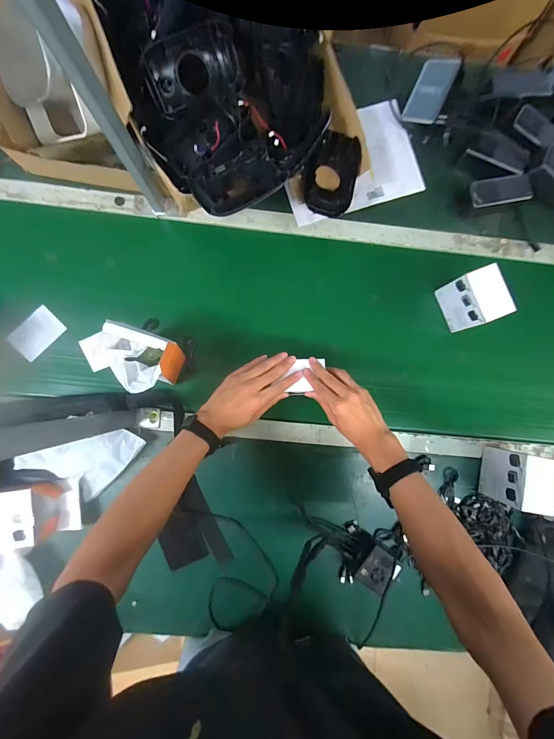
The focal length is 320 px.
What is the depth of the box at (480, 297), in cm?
65.4
